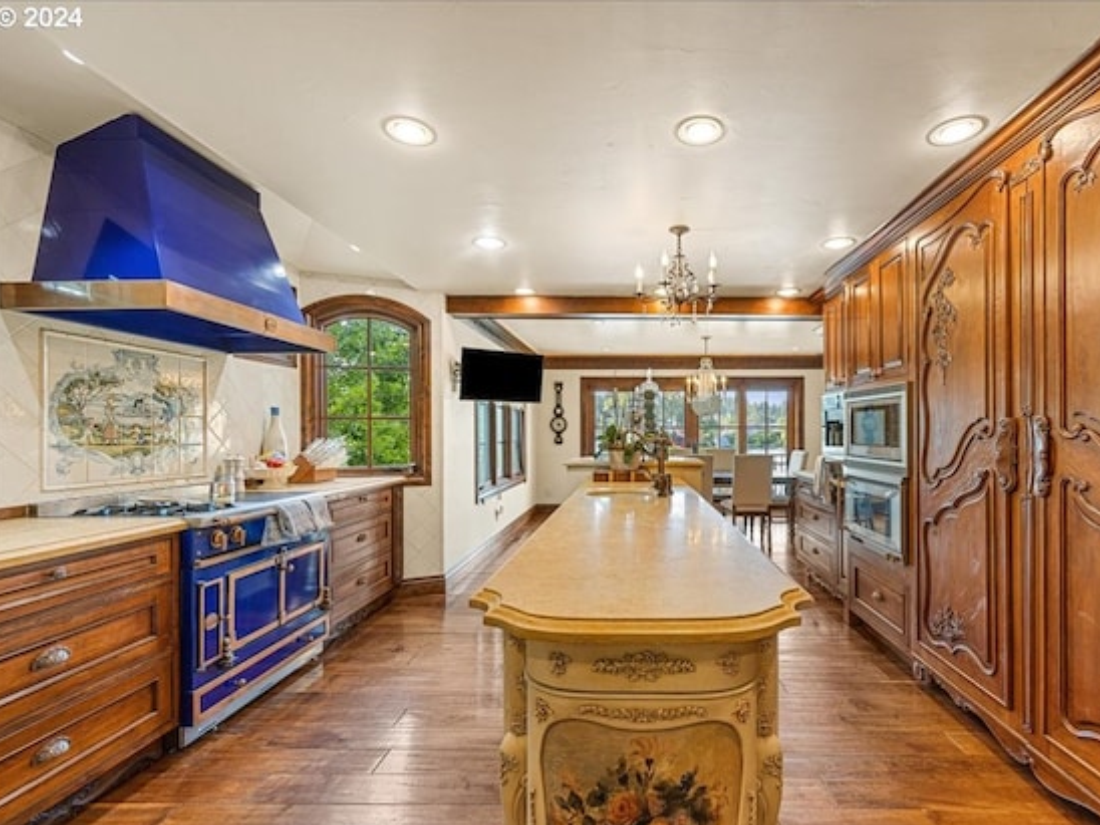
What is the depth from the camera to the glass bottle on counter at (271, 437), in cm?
359.2
